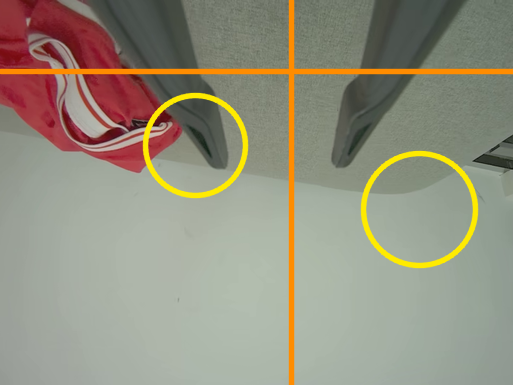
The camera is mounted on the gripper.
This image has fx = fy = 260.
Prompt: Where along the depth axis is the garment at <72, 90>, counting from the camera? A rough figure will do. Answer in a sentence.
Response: The estimated depth of the garment at <72, 90> from the camera is 8 inches.

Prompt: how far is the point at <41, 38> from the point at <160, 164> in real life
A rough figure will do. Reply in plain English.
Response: Straight-line distance, the point at <160, 164> to the point at <41, 38>: 23 inches.

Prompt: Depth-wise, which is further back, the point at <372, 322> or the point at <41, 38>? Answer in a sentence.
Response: Comparing the point at <41, 38> and the point at <372, 322>, the more distant object is the point at <372, 322>.

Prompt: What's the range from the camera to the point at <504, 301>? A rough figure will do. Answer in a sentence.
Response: Measured from the camera, the point at <504, 301> is 26 inches away.

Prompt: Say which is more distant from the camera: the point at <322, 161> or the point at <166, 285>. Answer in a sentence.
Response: When the point at <322, 161> and the point at <166, 285> are compared by camera distance, the farther is the point at <166, 285>.

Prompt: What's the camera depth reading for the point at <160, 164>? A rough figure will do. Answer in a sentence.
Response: Measured from the camera, the point at <160, 164> is 30 inches away.

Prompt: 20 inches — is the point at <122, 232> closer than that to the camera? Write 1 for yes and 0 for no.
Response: 0

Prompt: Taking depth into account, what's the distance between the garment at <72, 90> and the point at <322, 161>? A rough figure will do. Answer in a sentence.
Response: In the real scene, the garment at <72, 90> and the point at <322, 161> are separated by 12 inches, point to point.

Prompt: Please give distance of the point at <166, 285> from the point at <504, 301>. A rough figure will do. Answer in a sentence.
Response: Taking depth into account, the point at <166, 285> and the point at <504, 301> are 37 inches apart.

